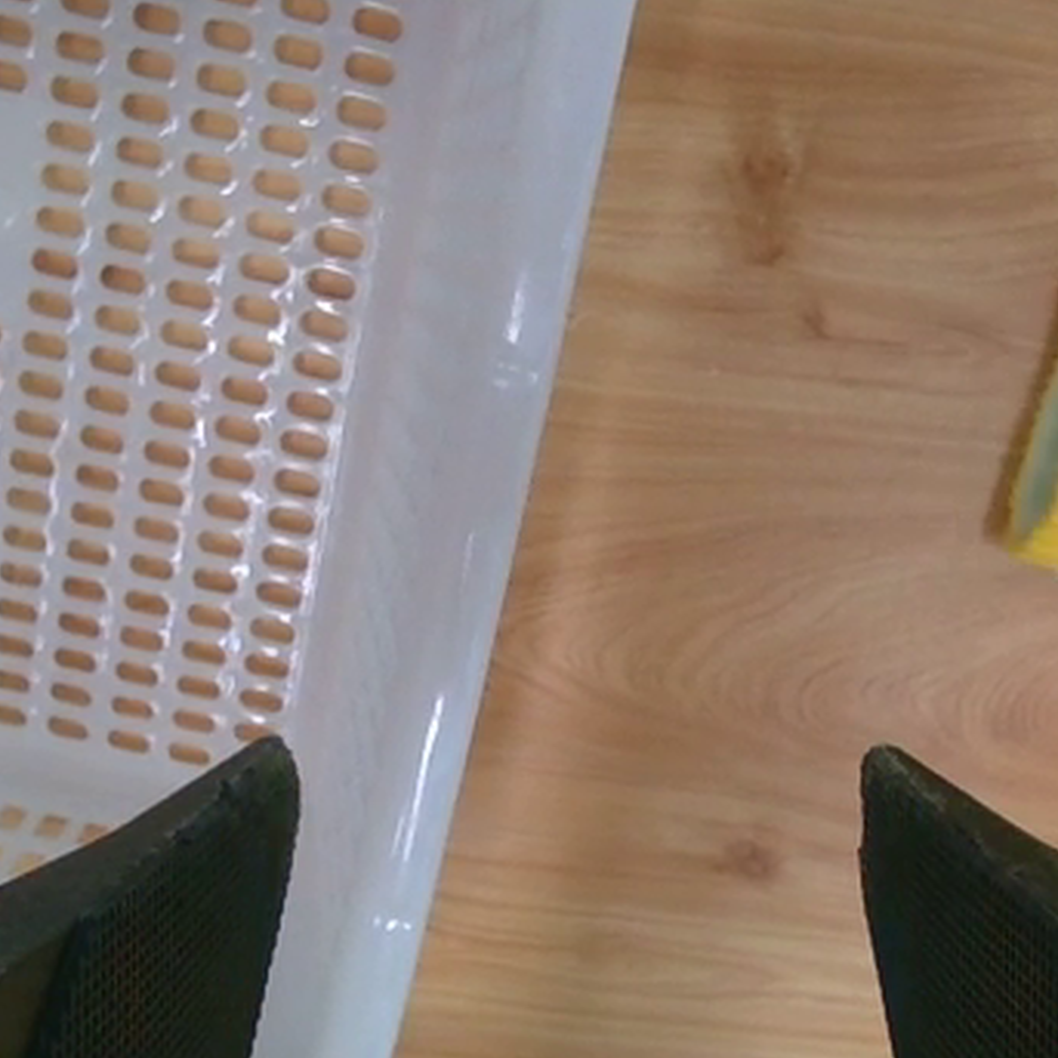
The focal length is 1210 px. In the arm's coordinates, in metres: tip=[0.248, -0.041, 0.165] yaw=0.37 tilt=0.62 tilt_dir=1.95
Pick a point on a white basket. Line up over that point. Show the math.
White basket: pixel (81, 245)
Spot straight below the gripper: (588, 543)
Offset right in the picture ≈ -0.115 m
Offset up in the picture ≈ 0.070 m
Picture right, in the arm's axes = (cos(yaw), sin(yaw)) = (cos(0.37), sin(0.37)) = (0.932, 0.362)
Picture up, in the arm's axes = (-sin(yaw), cos(yaw)) = (-0.362, 0.932)
Move = offset right × picture right + offset up × picture up = -0.115 × (0.932, 0.362) + 0.070 × (-0.362, 0.932) = (-0.133, 0.024) m
Goal = tip + move = (0.248, -0.041) + (-0.133, 0.024) = (0.115, -0.017) m
Length of the move = √((-0.133)² + 0.024²) = 0.135 m
Lined up before moving (within 0.02 m)? 0.135 ≥ 0.02, so no
